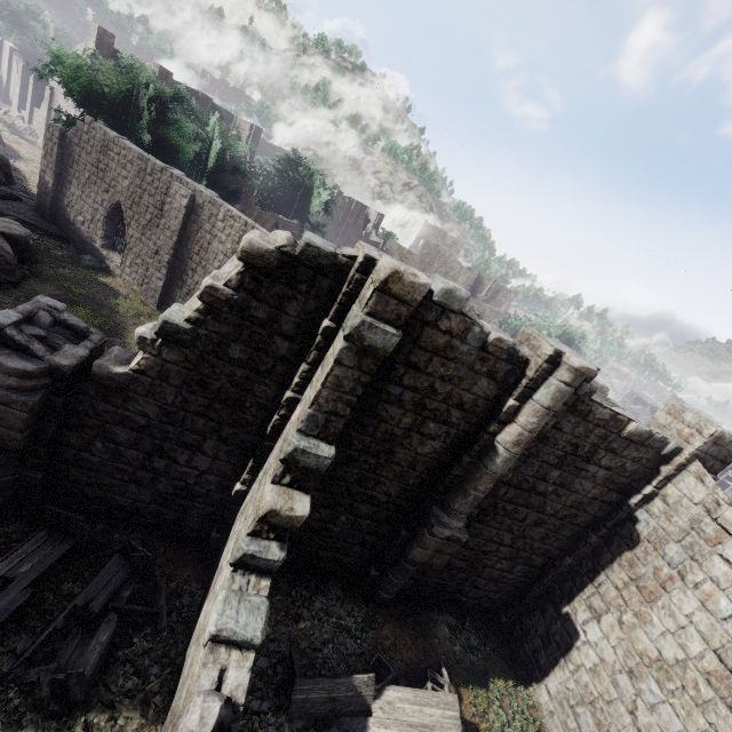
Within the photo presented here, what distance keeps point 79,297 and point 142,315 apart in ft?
8.25

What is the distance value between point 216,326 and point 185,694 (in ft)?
19.0

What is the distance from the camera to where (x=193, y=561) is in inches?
343

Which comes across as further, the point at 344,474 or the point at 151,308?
the point at 151,308

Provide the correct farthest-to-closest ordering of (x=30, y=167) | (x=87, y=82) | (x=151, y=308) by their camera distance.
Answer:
1. (x=30, y=167)
2. (x=87, y=82)
3. (x=151, y=308)

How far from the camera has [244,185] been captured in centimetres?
4762

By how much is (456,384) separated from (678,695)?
25.5ft

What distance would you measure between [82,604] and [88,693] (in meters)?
1.42

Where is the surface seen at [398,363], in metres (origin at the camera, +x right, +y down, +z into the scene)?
(0.67, -0.06, 7.50)

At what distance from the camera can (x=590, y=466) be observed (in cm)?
920

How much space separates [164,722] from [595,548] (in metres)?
10.6

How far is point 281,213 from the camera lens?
4369 centimetres

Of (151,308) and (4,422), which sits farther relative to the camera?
(151,308)

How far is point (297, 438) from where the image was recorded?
6367 mm

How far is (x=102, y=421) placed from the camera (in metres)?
7.45

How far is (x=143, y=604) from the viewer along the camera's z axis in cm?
746

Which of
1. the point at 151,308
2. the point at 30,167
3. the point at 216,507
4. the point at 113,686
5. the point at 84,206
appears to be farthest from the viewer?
the point at 30,167

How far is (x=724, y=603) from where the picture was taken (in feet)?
24.5

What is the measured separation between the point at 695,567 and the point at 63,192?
31.2m

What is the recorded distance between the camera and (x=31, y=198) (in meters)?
23.6

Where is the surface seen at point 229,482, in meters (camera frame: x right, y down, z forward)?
(-3.16, 2.68, 8.45)

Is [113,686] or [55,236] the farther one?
[55,236]

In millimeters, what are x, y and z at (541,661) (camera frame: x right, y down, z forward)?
(4902, 8255, 10219)
